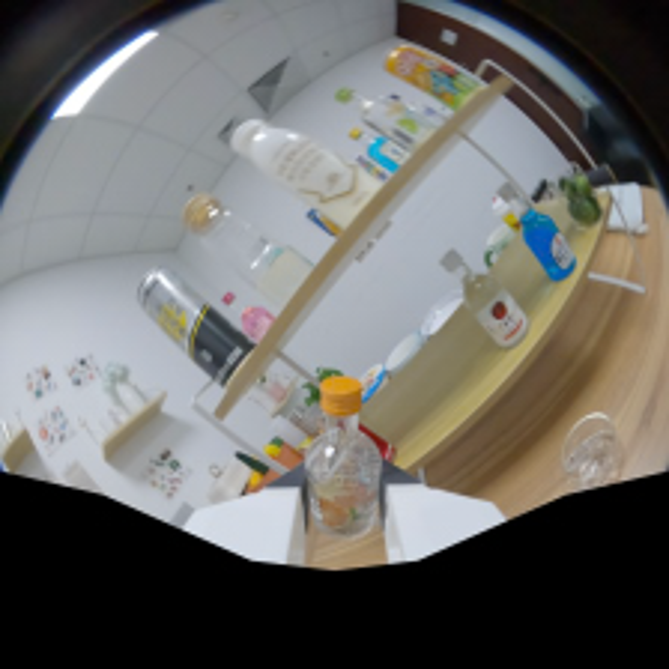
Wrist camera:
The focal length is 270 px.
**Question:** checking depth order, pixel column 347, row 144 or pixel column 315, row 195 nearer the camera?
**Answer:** Should be pixel column 315, row 195.

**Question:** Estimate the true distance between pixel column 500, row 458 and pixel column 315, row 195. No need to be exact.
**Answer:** About 15 inches, straight-line.

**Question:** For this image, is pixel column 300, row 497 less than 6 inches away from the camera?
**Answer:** Yes.

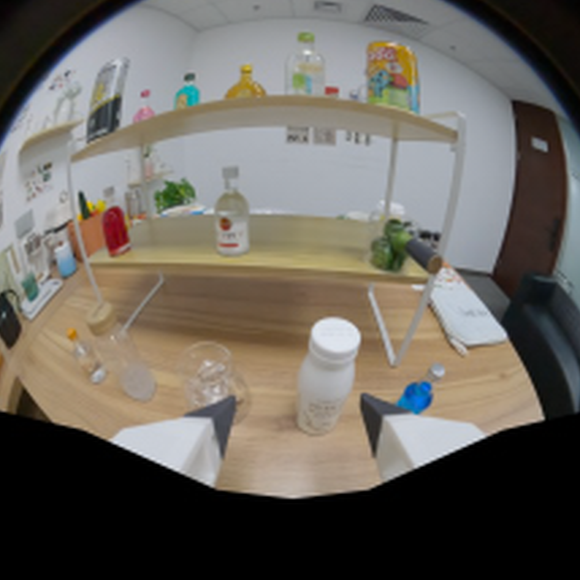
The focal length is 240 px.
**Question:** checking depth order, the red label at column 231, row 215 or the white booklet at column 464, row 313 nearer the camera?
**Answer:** Should be the red label.

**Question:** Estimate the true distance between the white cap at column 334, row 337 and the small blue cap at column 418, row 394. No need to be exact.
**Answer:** About 6 inches, straight-line.

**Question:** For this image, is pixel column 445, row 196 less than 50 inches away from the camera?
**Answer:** No.

